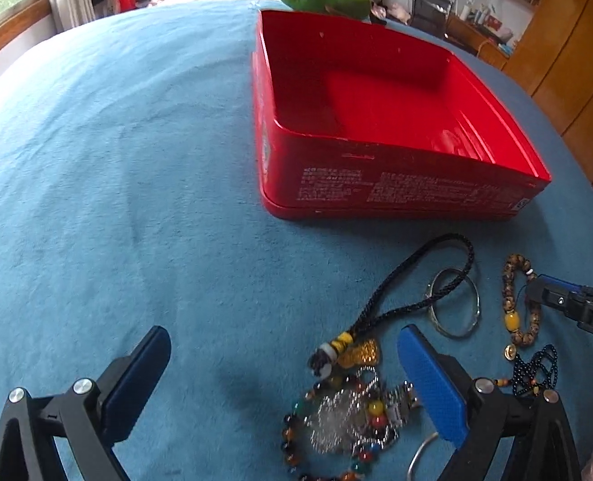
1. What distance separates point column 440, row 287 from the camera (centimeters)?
16.1 cm
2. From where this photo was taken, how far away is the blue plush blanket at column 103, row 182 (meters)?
0.155 m
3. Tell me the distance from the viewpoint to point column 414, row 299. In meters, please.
0.154 m
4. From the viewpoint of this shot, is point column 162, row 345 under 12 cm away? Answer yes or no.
yes
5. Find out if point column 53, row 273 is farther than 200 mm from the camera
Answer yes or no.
no
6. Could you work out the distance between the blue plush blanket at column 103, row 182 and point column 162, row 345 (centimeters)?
13.2 cm
